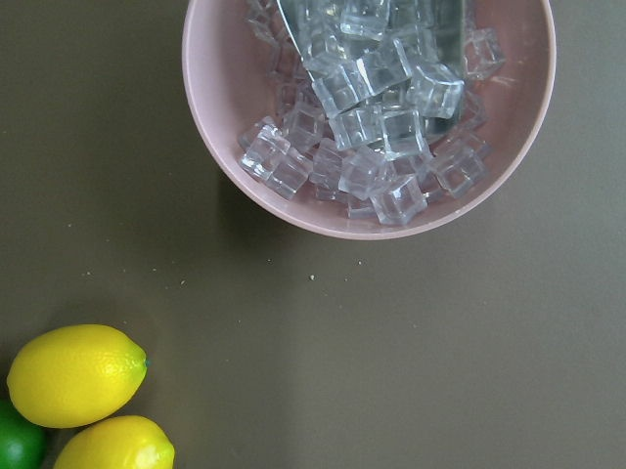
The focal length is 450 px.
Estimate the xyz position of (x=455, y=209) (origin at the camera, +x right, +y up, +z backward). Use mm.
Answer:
(76, 13, -245)

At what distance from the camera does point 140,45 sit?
34.8cm

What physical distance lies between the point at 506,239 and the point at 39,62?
0.38 metres

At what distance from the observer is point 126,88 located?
349 mm

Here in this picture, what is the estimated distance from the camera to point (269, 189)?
0.28m

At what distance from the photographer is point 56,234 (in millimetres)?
352

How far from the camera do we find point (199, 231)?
0.35 metres

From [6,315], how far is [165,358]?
0.13m

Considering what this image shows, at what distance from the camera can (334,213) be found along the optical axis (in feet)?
0.96

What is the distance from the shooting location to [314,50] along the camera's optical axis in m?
0.26

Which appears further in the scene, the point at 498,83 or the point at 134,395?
the point at 134,395

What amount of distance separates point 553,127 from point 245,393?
305mm

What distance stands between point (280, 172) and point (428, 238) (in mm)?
130

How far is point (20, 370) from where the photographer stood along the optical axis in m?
0.29

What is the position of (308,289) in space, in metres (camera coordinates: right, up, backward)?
(-0.004, -0.043, -0.343)

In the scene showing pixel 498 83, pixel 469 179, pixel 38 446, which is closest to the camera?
pixel 469 179

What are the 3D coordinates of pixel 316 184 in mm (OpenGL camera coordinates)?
(1, 32, -296)

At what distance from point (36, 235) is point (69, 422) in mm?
146

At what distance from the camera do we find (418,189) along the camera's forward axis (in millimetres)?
264

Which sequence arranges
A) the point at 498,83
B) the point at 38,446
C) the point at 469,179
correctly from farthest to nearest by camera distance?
the point at 38,446 > the point at 498,83 > the point at 469,179

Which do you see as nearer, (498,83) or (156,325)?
(498,83)

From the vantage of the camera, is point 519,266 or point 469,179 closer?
point 469,179

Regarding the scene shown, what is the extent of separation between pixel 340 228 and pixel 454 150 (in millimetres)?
81
